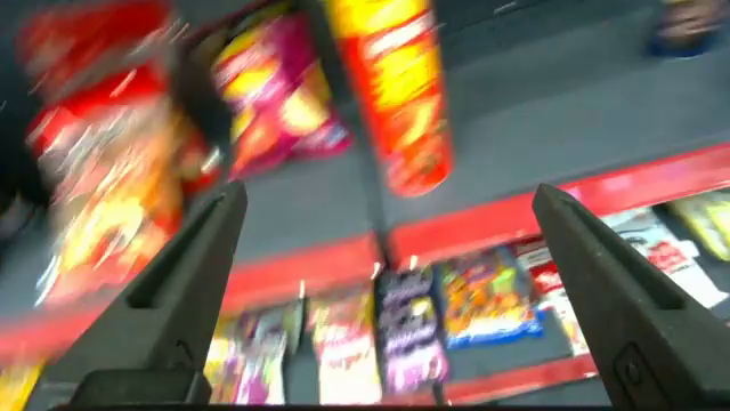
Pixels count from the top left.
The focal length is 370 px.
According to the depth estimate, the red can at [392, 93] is 30.8 cm from the camera.
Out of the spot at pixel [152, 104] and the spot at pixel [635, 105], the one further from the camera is the spot at pixel [152, 104].
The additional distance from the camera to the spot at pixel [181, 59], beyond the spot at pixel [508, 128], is 12.1 cm.
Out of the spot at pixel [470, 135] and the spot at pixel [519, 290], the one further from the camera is the spot at pixel [519, 290].
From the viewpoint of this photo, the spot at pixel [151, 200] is 42.1 cm away.
